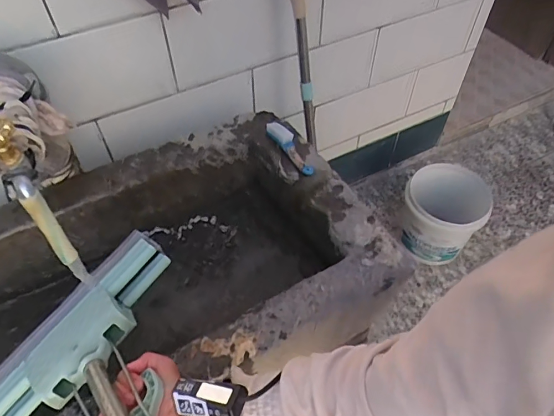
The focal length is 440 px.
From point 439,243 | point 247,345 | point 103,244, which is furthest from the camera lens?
point 439,243

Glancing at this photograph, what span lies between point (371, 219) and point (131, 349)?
1.655 feet

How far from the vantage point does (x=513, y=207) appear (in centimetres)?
166.1

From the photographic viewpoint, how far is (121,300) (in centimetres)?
64.4

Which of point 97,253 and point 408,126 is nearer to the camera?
point 97,253

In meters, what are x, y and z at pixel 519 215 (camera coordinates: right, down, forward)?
(0.916, 0.028, 1.650)

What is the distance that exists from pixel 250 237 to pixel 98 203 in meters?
0.318

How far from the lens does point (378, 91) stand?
1.311 meters

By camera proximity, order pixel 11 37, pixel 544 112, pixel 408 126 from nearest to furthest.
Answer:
pixel 11 37, pixel 408 126, pixel 544 112

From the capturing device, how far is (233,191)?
39.24 inches

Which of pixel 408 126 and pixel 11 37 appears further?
pixel 408 126

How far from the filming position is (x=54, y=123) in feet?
2.078

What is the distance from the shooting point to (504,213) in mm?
1648

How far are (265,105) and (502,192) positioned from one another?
3.567 ft

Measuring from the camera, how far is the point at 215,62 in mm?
968

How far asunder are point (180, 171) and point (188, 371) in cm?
40.8

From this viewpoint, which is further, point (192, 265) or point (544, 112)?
point (544, 112)

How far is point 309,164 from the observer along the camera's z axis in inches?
34.17

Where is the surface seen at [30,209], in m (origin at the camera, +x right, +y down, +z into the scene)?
(-0.294, 0.002, 0.522)

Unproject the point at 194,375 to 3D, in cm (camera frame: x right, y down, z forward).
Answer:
(-12.2, 24.6, 64.6)

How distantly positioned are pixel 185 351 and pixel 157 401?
200 millimetres

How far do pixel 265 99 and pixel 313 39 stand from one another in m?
0.247

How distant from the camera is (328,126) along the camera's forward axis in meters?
1.368
